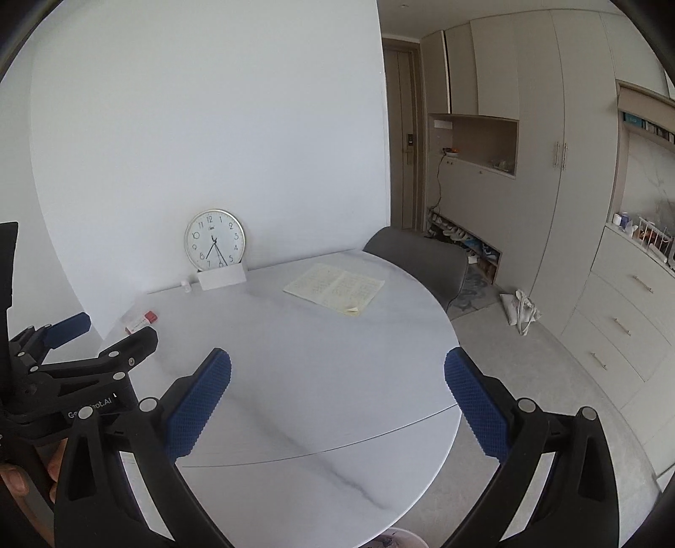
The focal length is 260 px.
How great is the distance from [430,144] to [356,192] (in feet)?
6.35

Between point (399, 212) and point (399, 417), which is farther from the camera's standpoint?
point (399, 212)

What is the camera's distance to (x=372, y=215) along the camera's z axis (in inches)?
43.56

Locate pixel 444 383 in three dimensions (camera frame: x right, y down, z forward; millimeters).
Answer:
(255, 251, 542)

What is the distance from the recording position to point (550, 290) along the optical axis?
1.38 metres

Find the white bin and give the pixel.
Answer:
[399,538]

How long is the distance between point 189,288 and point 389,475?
96.3 cm

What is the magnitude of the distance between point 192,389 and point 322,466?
45.8 cm

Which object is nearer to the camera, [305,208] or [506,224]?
[305,208]

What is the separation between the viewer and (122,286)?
2.939 feet

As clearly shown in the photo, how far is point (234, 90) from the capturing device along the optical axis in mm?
685

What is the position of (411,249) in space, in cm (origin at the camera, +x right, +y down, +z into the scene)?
(30.0, -11.3, 101.2)

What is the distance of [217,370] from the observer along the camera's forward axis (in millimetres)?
104

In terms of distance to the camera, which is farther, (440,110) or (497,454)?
(440,110)

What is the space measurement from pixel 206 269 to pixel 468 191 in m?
2.16

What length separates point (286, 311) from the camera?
2.673ft

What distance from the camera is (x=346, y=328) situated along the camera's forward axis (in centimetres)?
73.4

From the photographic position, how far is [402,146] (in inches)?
102.18
